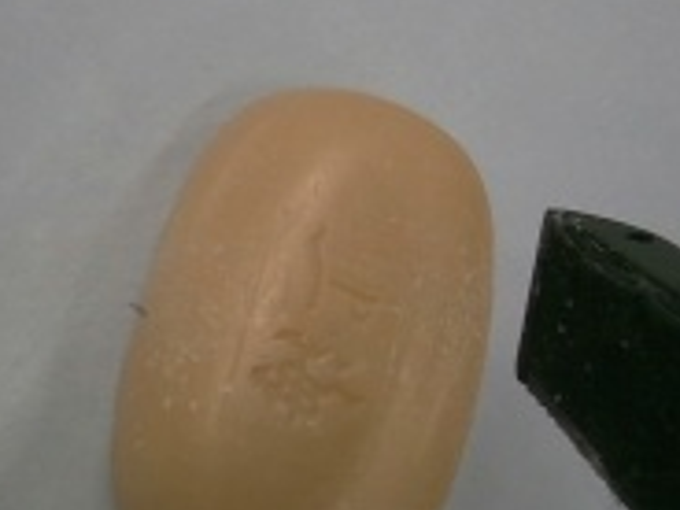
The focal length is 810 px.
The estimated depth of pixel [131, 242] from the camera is 6.1 in.
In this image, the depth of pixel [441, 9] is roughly 7.2 in.
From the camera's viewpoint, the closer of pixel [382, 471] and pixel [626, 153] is pixel [382, 471].
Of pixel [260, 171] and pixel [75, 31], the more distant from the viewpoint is pixel [75, 31].
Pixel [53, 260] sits 5.9 in from the camera.
